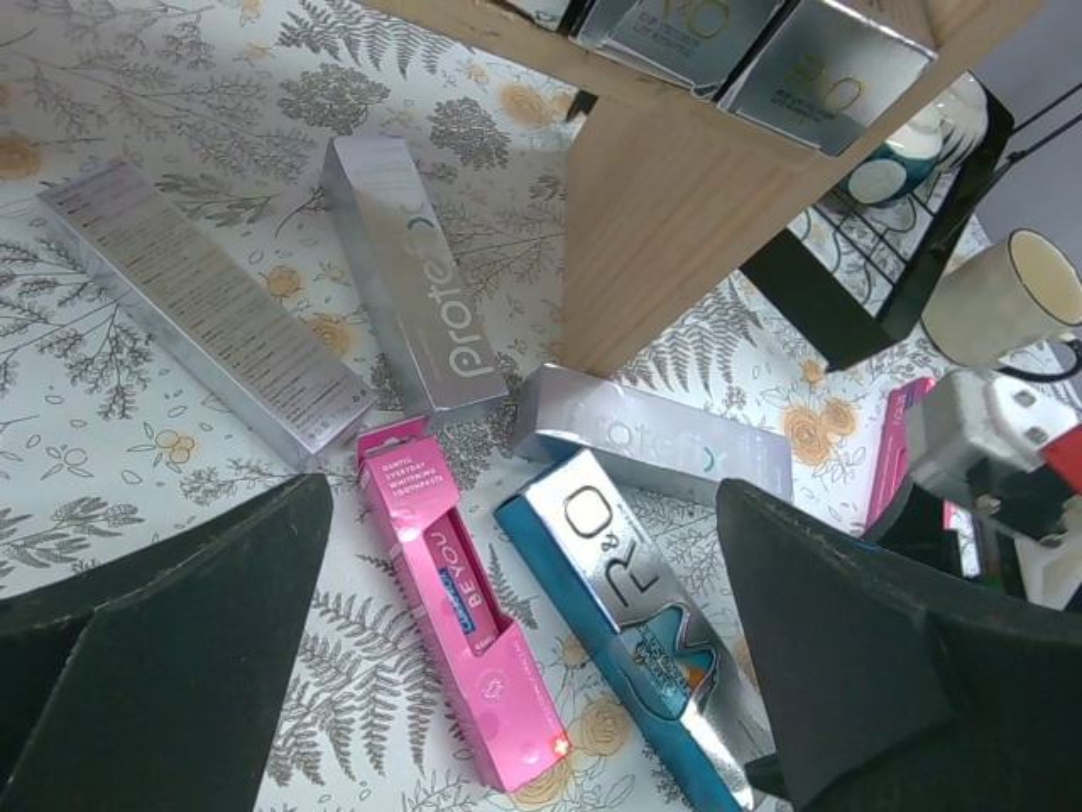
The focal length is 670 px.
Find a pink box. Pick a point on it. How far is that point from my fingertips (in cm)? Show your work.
Where the fingertips would meet: at (521, 492), depth ≈ 14.9 cm
Pink box: at (516, 736), depth ≈ 28.6 cm
Ahead = object depth - fingertip depth = 28.6 - 14.9 = 13.7 cm
Right of the fingertips ≈ -0.3 cm
Down from the fingertips ≈ 12.2 cm
Straight-line distance = sqrt(ahead^2 + right^2 + down^2) = sqrt(13.7^2 + (-0.3)^2 + 12.2^2) = 18.3 cm
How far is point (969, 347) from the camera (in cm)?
55.0
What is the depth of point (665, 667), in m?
0.319
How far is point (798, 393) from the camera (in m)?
0.482
